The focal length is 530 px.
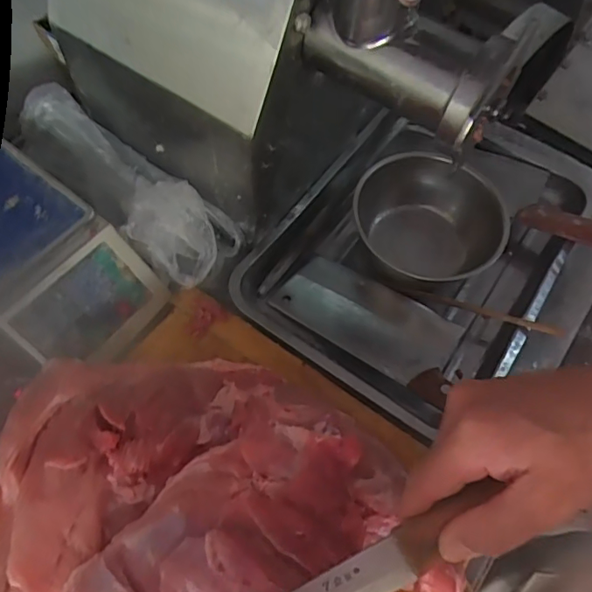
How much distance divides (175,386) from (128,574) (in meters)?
0.15

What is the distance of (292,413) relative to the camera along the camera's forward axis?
0.44 m

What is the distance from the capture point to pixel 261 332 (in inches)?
21.25

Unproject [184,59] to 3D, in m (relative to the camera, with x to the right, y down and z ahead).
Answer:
(-0.093, -0.196, 0.435)

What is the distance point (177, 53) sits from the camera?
0.43 metres

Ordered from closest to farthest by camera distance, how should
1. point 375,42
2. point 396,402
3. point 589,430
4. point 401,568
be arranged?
point 589,430
point 401,568
point 375,42
point 396,402

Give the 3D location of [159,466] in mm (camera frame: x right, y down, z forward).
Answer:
(-104, 130, 413)

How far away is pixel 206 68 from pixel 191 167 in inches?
5.26

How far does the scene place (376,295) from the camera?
23.43 inches

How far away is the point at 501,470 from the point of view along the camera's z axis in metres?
0.28

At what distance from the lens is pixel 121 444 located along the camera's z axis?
1.381ft

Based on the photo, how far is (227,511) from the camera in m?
0.37

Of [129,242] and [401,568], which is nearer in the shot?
[401,568]

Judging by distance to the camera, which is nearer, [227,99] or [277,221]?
[227,99]

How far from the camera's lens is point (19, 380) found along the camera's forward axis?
0.49m

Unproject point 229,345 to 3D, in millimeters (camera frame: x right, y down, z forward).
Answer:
(-66, 49, 531)

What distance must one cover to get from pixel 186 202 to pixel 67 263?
0.413 ft

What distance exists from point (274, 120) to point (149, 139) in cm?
17.5

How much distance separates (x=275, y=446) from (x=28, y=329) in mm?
262

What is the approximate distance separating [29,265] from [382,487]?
361mm

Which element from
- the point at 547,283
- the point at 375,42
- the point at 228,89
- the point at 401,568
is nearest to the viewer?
the point at 401,568

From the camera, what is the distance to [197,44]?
1.394ft

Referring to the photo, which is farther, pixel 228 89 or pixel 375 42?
pixel 228 89
